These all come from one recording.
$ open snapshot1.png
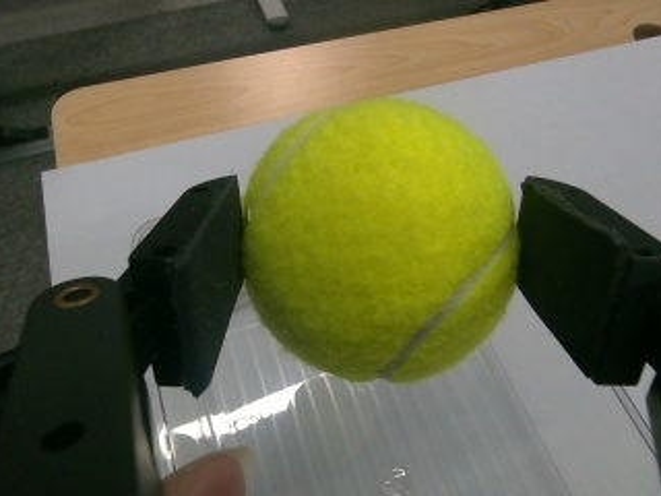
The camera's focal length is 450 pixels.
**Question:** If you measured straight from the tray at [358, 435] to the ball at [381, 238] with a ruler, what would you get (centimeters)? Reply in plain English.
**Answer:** About 16.0 centimeters.

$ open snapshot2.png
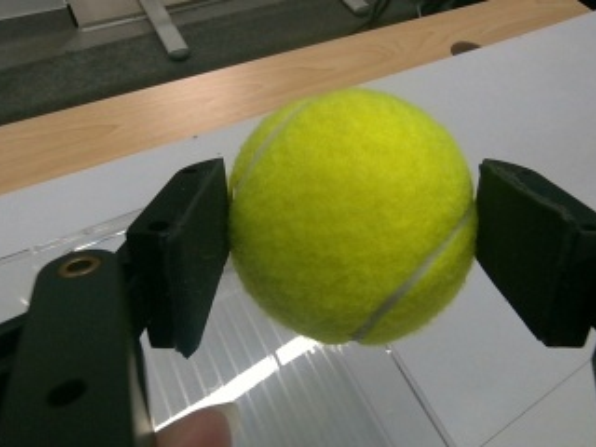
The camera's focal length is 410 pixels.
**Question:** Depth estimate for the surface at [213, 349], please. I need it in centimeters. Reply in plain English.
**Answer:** Roughly 24.7 centimeters from the viewpoint.

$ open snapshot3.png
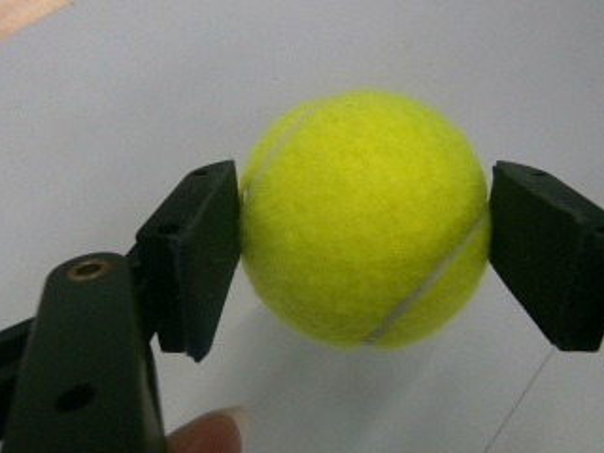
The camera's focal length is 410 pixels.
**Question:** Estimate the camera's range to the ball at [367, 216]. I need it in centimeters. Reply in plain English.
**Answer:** It's roughly 7.9 centimeters from the lens.

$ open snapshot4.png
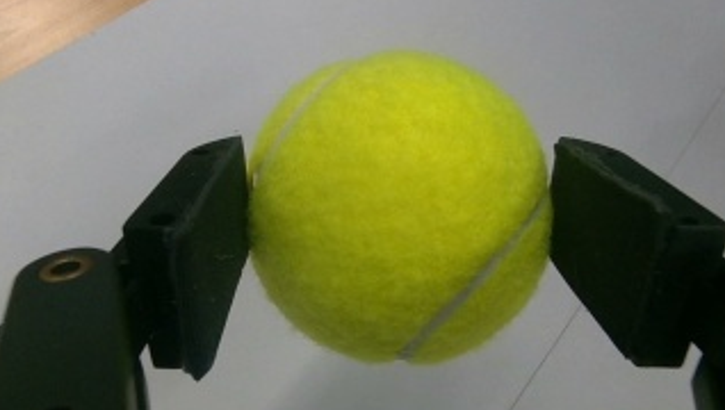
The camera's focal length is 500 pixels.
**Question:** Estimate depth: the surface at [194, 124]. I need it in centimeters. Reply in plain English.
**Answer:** Around 26.2 centimeters.

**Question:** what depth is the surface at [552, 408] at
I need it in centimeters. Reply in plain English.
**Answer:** 21.4 centimeters or so.

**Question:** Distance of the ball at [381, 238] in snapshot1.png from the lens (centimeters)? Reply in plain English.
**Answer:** It's roughly 8.4 centimeters from the lens.

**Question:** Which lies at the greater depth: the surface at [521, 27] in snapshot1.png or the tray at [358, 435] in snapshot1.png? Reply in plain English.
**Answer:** I'd go with the surface at [521, 27] in snapshot1.png.

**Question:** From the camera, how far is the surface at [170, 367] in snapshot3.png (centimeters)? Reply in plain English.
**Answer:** Approximately 16.7 centimeters.

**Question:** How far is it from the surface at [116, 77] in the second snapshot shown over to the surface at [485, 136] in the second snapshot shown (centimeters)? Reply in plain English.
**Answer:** I'd say 134.6 centimeters.

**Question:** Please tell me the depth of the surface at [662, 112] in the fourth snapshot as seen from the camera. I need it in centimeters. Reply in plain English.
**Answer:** 30.7 centimeters or so.

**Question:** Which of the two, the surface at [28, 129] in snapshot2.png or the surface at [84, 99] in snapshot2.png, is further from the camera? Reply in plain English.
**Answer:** I think the surface at [84, 99] in snapshot2.png.

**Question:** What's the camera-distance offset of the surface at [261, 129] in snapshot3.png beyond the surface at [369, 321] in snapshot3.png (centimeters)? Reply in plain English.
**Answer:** The surface at [261, 129] in snapshot3.png sits 12.4 centimeters further back.

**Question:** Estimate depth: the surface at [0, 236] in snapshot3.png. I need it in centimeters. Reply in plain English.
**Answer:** About 18.5 centimeters from the camera.

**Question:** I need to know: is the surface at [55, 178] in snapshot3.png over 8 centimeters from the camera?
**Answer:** Yes

